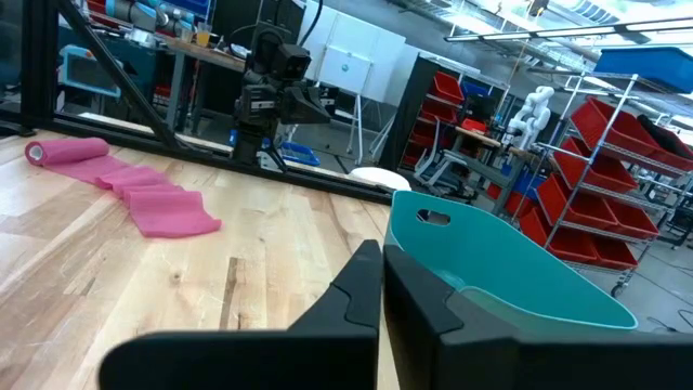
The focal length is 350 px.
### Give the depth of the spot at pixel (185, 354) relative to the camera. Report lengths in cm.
Estimated at 3.5 cm.

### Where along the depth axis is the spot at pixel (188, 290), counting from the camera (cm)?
The camera is 35.2 cm from the spot at pixel (188, 290).

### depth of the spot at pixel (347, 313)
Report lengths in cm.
Roughly 6.4 cm.

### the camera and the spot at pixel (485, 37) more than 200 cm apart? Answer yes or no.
yes

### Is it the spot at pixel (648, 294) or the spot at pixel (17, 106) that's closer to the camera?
The nearer one is the spot at pixel (17, 106).

